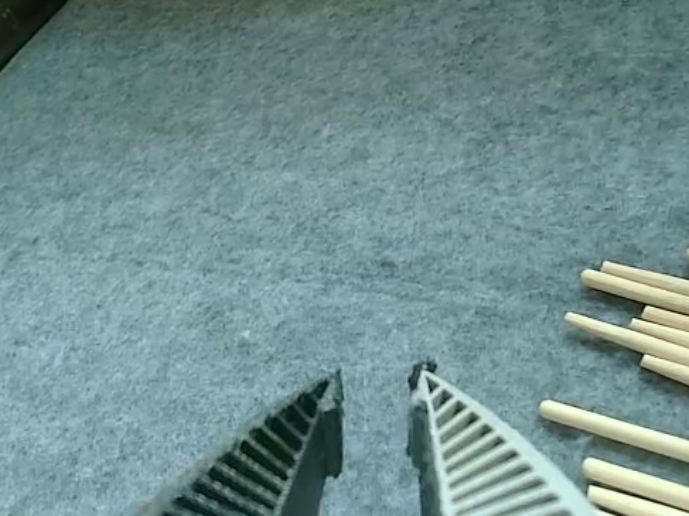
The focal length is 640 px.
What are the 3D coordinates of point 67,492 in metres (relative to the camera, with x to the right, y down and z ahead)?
(-0.099, 0.084, 0.229)

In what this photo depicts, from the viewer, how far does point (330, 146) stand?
0.972 ft

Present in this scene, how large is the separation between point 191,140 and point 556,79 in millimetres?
182

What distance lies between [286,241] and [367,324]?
0.060 meters

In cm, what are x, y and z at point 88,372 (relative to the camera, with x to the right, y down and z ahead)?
(-10.4, 4.7, 26.1)

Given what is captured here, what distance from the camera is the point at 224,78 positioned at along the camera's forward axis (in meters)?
0.364

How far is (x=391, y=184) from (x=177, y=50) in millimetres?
206

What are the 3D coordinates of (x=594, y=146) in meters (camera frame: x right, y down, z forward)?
(0.095, -0.042, 0.242)

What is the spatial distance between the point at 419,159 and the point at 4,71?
35.4 cm

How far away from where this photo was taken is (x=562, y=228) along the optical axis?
225 millimetres

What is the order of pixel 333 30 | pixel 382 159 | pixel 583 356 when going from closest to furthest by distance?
pixel 583 356, pixel 382 159, pixel 333 30

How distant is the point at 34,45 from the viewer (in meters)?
0.483

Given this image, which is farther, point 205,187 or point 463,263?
point 205,187

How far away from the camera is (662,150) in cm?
23.0

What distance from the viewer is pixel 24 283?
1.024 ft

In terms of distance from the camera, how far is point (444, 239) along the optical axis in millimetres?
239

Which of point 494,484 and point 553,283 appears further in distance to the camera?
point 553,283

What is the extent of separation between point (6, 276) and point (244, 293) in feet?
0.463

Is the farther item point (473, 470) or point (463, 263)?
point (463, 263)

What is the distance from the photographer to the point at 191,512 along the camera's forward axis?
9.0 centimetres

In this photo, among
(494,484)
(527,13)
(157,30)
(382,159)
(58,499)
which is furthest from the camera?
(157,30)

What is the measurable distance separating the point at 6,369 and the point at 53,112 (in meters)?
0.195

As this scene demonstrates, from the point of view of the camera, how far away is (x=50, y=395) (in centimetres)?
26.1
